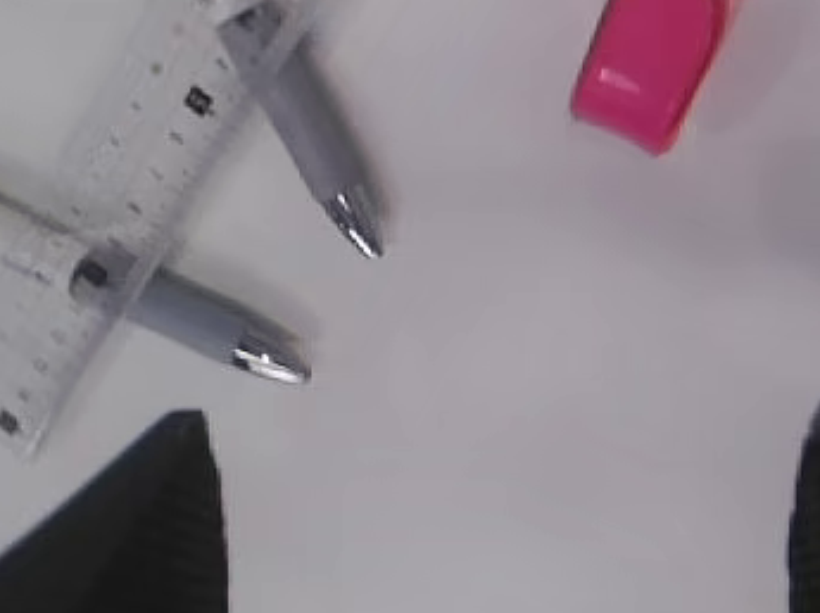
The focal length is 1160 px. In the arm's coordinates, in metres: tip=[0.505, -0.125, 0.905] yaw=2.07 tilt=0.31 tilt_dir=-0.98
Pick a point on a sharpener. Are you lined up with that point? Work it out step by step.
Sharpener: at (654, 58)
Going straight down, the gripper lands at: (642, 142)
Error right in the image ~ 0.002 m
Error up in the image ~ 0.016 m
Image right, in the arm's axes = (cos(yaw), sin(yaw)) = (cos(2.07), sin(2.07)) = (-0.479, 0.878)
Image up, in the arm's axes = (-sin(yaw), cos(yaw)) = (-0.878, -0.479)
Move = error right * image right + error up * image up = 0.002 * (-0.479, 0.878) + 0.016 * (-0.878, -0.479) = (-0.015, -0.006) m
Target = tip + move = (0.505, -0.125) + (-0.015, -0.006) = (0.490, -0.131) m
Length of the move = sqrt((-0.015)**2 + (-0.006)**2) = 0.016 m
Lined up (within 0.02 m)? 0.016 < 0.02, so yes
